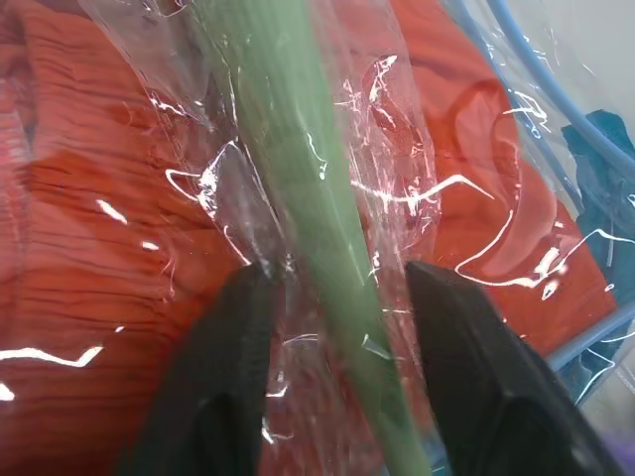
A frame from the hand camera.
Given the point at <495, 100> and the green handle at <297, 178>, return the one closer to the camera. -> The green handle at <297, 178> is in front.
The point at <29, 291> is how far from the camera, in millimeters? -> It's roughly 81 mm from the lens.
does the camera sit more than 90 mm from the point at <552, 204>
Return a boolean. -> True
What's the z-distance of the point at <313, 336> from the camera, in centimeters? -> Its depth is about 9.9 cm.
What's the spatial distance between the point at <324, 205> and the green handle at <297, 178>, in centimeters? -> Estimated: 0.9 cm.
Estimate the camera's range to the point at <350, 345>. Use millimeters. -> Estimated at 97 mm.
